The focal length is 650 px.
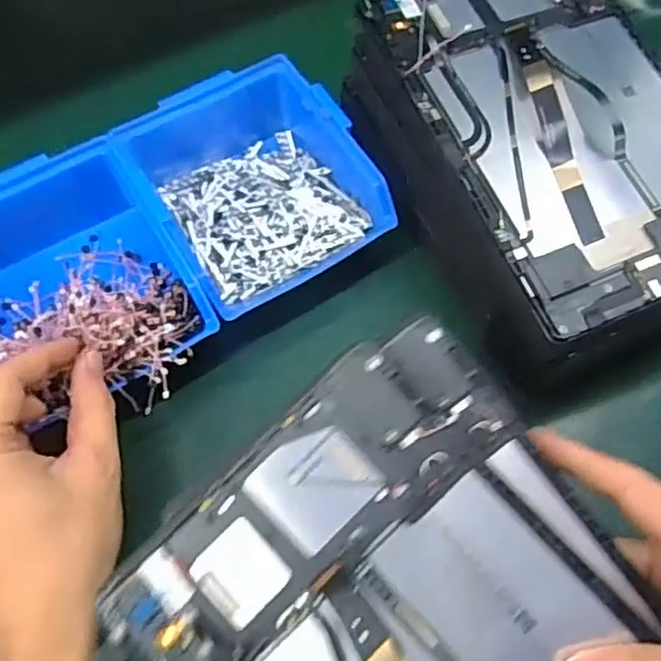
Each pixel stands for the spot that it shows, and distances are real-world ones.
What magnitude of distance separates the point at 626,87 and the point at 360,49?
6.28 inches

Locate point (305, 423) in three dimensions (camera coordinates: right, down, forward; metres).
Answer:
(-0.010, 0.038, 0.269)

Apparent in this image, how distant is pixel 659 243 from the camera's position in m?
0.310

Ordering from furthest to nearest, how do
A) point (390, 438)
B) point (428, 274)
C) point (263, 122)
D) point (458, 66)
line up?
point (263, 122) > point (428, 274) > point (458, 66) > point (390, 438)

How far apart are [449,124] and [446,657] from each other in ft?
0.844

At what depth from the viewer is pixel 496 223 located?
31.9cm

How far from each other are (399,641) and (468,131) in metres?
0.252

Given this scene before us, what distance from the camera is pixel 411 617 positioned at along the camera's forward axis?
251mm

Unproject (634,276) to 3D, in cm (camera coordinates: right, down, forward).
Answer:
(15.0, -2.7, 30.5)

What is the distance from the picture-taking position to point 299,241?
41.7 centimetres

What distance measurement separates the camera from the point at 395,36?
0.369 m

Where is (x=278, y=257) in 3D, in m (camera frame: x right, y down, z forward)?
(-0.031, -0.046, 0.416)

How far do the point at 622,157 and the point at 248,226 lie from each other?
231 millimetres

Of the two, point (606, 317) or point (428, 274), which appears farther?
point (428, 274)

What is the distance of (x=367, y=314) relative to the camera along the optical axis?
0.430m

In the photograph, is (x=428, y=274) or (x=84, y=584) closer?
(x=84, y=584)

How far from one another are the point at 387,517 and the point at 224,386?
0.195 meters

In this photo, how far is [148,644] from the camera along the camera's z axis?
0.265 meters

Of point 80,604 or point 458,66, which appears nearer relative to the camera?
point 80,604

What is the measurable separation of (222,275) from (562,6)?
0.265 meters

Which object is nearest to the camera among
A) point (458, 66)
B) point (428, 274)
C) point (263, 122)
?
point (458, 66)

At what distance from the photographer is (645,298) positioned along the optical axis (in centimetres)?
30.1

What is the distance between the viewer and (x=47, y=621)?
27.9 cm
